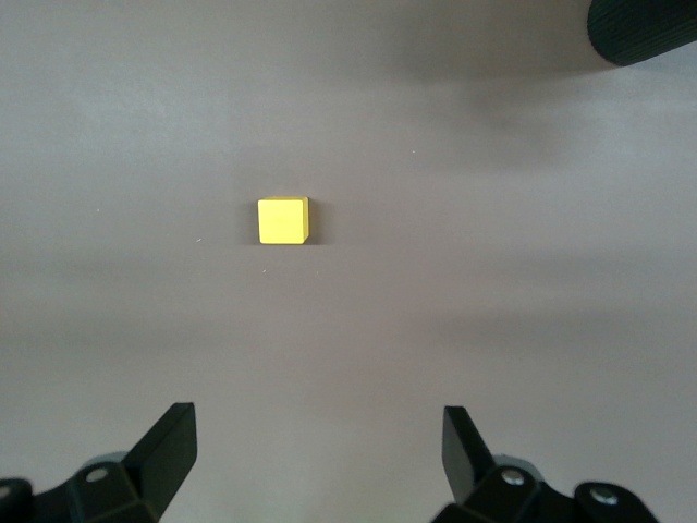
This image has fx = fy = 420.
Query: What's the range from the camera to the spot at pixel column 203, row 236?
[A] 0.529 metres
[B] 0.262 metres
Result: A
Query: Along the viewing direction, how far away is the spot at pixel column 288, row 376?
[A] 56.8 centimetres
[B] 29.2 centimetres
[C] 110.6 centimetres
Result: A
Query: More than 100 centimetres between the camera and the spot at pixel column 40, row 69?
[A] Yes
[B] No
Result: B
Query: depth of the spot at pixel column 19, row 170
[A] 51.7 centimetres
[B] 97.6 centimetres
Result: A
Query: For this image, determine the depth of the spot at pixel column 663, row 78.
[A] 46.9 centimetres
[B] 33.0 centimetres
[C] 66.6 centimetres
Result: A
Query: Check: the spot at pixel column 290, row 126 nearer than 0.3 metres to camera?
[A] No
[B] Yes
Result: A
